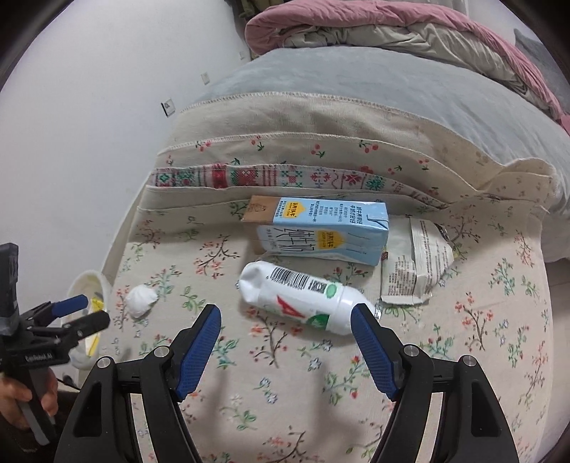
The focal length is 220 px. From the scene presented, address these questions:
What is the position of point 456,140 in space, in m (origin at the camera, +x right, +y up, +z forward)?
(0.152, 0.097, 0.133)

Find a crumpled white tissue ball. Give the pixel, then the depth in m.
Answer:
[142, 300], 0.203 m

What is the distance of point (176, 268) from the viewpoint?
23.7cm

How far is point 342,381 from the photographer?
15.1 cm

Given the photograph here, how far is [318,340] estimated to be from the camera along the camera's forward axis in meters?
0.173

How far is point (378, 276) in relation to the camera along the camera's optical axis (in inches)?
7.57

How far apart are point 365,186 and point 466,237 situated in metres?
0.139

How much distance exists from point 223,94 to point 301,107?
9.4 centimetres

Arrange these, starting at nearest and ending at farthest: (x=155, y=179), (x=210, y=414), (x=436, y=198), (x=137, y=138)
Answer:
(x=210, y=414)
(x=436, y=198)
(x=155, y=179)
(x=137, y=138)

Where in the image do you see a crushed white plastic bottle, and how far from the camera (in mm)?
(303,297), 159 mm

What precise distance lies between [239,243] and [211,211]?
0.154ft

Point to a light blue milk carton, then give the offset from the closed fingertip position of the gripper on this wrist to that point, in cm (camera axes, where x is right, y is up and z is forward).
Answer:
[320, 228], offset (2.5, 5.3, 3.7)

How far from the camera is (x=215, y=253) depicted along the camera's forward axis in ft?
0.778

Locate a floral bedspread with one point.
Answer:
[480,342]

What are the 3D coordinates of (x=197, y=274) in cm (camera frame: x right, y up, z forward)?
(-9.8, -2.7, 22.7)

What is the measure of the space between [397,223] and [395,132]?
0.092 m

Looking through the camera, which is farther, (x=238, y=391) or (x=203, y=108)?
(x=203, y=108)

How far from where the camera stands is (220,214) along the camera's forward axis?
0.221 m

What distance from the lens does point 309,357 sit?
0.167 m

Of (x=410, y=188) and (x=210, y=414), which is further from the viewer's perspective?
(x=410, y=188)

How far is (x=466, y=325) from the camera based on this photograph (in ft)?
0.483
